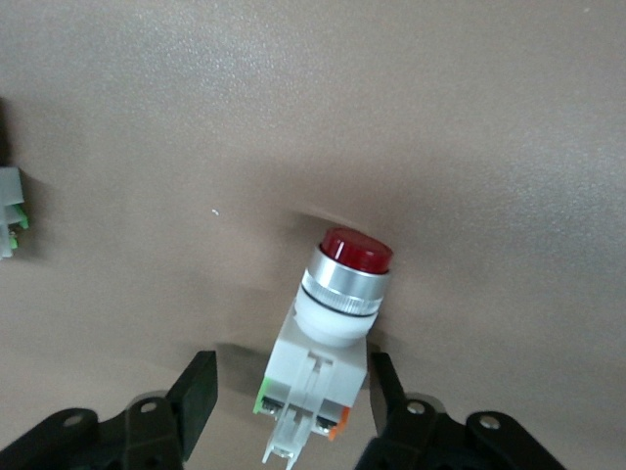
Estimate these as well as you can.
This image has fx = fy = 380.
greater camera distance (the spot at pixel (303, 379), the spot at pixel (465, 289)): spot at pixel (465, 289)
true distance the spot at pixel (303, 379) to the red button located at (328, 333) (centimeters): 1.6
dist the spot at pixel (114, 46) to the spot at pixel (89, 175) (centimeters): 4.9
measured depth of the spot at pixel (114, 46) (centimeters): 13.3
